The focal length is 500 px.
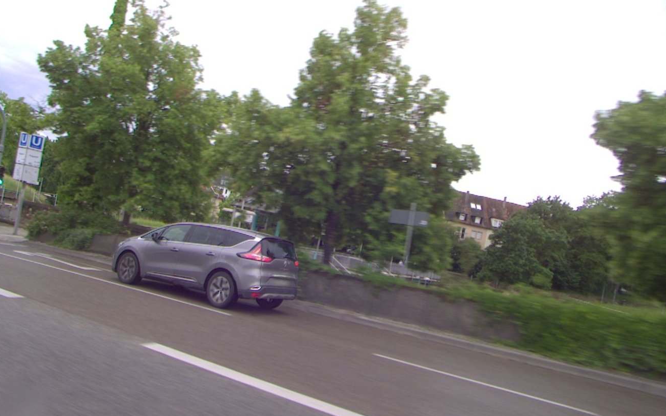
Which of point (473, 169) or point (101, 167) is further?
point (101, 167)

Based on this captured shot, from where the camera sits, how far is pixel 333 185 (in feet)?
49.8

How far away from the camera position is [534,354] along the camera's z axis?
9.88 meters

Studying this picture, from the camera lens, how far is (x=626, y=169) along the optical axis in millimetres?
10624

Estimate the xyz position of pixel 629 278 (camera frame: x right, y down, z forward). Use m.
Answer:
(6.59, 1.54, 11.36)

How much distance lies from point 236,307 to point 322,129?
20.0ft

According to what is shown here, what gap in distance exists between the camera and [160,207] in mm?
18054

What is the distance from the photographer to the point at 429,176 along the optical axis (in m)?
15.1

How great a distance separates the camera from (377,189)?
47.6 feet

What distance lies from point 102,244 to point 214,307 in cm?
969

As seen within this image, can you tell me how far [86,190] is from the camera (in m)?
19.9

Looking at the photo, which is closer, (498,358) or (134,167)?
(498,358)

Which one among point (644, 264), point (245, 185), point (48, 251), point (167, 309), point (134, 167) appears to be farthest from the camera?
point (134, 167)

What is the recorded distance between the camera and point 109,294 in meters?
9.23

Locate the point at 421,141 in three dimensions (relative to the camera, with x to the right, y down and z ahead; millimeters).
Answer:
(2673, -1947, 15527)

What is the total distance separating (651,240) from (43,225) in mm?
19996

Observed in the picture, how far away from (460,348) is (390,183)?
4964 mm

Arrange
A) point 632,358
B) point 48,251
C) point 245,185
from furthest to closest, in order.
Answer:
point 48,251 > point 245,185 > point 632,358

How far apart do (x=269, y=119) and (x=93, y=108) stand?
7729mm

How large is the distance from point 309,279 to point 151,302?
3162 mm

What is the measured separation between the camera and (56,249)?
17818mm

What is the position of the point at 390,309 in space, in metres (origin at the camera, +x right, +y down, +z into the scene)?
(1.35, 2.33, 11.90)

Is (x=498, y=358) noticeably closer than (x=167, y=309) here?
No
